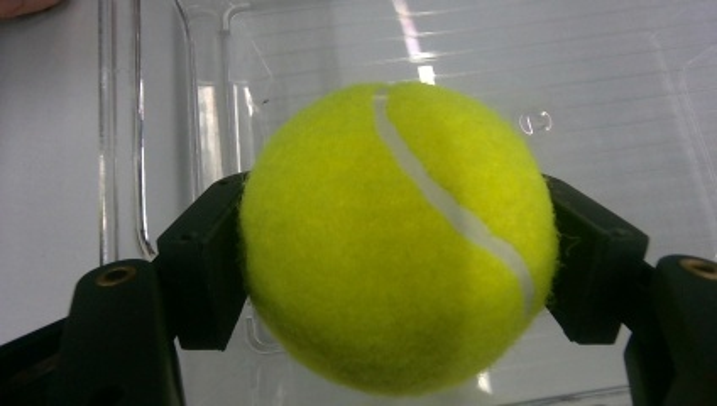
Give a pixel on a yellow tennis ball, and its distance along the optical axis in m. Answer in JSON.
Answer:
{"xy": [398, 235], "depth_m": 0.063}

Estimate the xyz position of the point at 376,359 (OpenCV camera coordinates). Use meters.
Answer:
(0.003, 0.027, 0.064)

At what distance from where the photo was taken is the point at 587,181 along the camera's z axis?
0.504ft

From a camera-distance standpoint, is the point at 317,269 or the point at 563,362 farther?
the point at 563,362

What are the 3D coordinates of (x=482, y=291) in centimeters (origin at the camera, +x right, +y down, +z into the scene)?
(2.1, 1.5, 6.3)

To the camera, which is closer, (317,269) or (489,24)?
(317,269)

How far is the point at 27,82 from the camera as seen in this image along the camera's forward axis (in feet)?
0.54

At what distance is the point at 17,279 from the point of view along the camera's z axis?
0.15 meters

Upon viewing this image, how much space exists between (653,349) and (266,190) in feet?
0.25

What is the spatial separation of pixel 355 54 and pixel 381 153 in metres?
0.11

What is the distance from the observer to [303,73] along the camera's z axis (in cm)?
16.3

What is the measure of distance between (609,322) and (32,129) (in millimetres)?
221

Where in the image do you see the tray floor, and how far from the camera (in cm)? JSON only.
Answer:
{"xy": [592, 102], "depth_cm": 16.1}

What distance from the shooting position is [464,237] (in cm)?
6.3

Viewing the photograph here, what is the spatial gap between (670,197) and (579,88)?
5.9 cm

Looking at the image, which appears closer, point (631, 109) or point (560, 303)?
point (560, 303)

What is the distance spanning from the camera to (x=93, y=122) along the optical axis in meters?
0.16

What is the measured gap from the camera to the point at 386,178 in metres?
0.07

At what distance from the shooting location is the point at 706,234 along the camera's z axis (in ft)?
0.49
